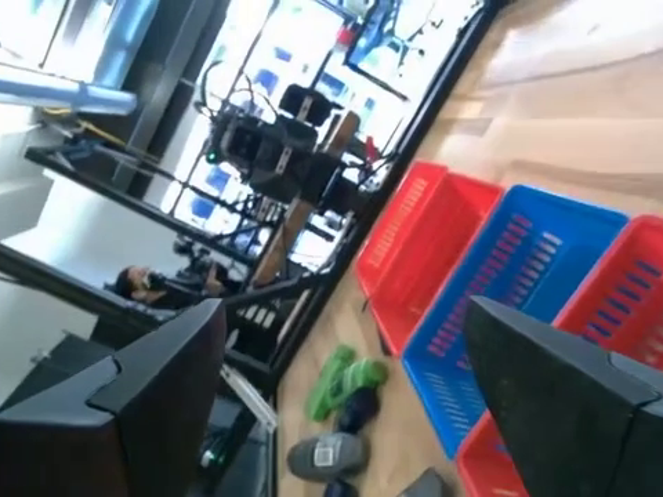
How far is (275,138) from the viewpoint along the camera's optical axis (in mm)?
596

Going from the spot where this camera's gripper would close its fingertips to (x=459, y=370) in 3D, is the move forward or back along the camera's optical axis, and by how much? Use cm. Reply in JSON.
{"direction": "forward", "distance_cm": 23.3}

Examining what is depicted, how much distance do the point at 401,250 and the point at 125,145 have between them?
13.325 ft

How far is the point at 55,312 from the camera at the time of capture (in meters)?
3.48

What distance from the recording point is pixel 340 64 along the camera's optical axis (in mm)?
4101

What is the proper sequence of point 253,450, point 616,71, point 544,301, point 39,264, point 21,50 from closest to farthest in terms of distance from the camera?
point 544,301 < point 616,71 < point 39,264 < point 253,450 < point 21,50

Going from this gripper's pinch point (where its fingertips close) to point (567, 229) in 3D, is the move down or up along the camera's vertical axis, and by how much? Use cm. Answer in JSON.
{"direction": "up", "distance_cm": 3.1}

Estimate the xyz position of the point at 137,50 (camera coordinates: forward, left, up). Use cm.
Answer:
(380.7, 168.7, 172.1)

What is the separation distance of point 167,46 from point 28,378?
2878 millimetres

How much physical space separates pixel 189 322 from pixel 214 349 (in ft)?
0.04

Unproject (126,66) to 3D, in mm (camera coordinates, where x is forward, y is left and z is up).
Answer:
(3771, 1768, 1563)

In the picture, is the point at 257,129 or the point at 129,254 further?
the point at 129,254

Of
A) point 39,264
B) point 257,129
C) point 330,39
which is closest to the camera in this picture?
point 257,129

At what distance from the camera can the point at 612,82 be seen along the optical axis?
0.37m

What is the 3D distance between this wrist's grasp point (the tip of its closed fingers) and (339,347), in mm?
491

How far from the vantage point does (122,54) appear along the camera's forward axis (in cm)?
372.6

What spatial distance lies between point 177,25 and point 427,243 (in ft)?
13.64

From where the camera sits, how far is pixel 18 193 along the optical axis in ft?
10.89

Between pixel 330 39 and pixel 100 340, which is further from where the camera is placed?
pixel 330 39

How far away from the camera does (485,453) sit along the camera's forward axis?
0.752ft

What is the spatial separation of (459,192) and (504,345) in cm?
36.1

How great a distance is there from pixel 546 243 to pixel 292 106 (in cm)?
38.6

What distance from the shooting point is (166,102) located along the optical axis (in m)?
3.92

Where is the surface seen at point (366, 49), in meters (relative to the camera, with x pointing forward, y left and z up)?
(4.131, -0.318, 1.832)

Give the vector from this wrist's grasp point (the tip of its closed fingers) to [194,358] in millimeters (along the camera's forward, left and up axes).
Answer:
(-26, 32, -3)

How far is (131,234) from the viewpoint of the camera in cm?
352.8

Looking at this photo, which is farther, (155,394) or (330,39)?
(330,39)
